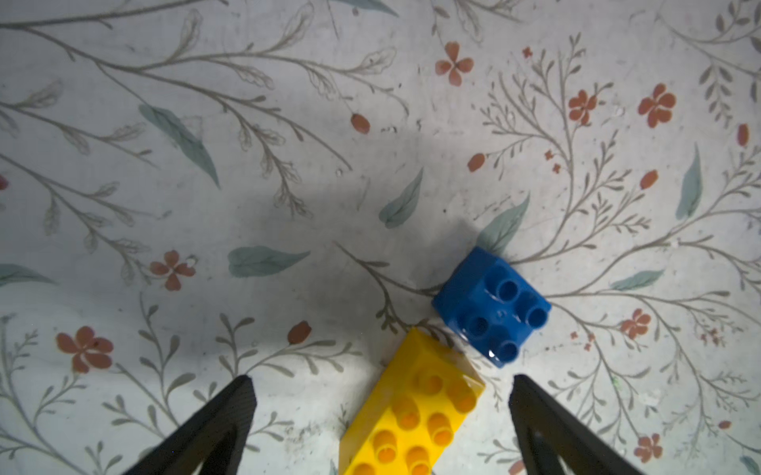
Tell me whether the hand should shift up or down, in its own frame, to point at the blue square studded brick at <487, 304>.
up
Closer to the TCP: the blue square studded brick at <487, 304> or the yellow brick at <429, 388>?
yellow brick
